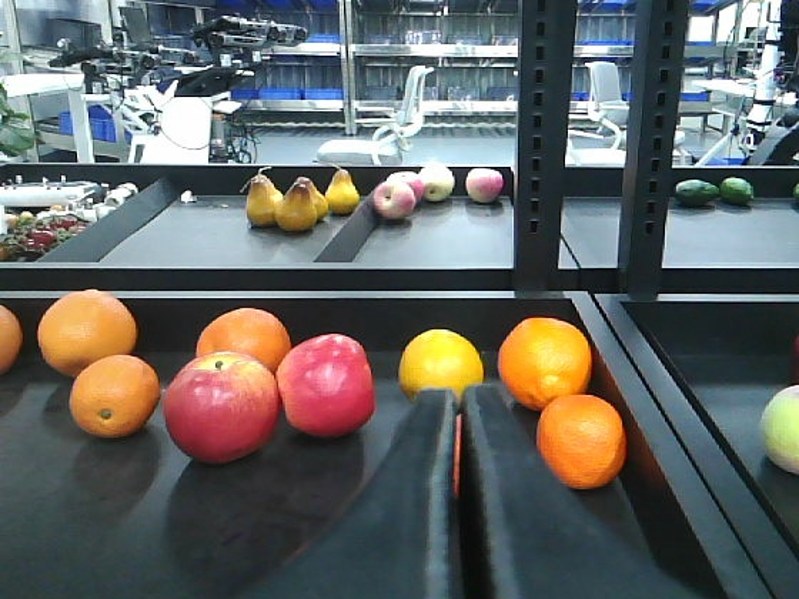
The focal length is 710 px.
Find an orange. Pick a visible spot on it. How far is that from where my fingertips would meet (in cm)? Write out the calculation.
Where the fingertips would meet: at (461, 438), depth ≈ 12.0 cm
Orange: at (581, 441), depth ≈ 55.7 cm
Ahead = object depth − fingertip depth = 55.7 − 12.0 = 43.7 cm
Right of the fingertips ≈ 9.4 cm
Down from the fingertips ≈ 11.1 cm
Total distance = √(ahead² + right² + down²) = √(43.7² + 9.4² + 11.1²) = 46.1 cm
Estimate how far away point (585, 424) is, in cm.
56.2
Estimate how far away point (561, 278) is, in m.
0.920
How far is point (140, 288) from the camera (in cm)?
91.0
